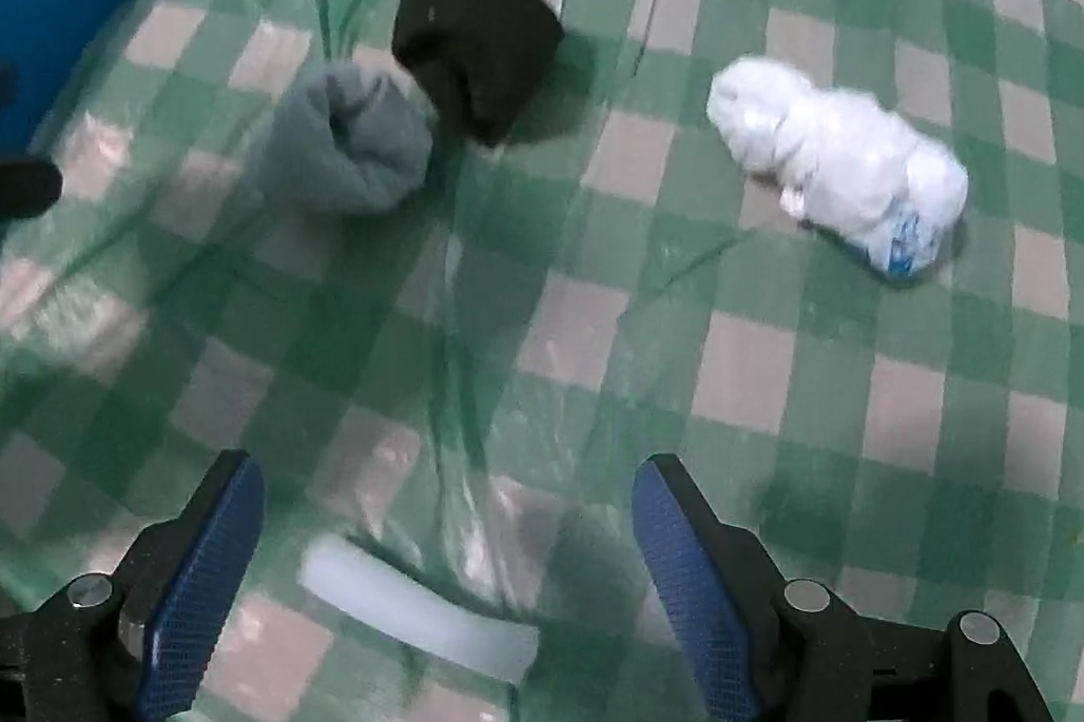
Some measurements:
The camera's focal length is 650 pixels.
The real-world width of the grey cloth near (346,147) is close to 5.5 cm.
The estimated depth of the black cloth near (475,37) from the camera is 19.9 cm.
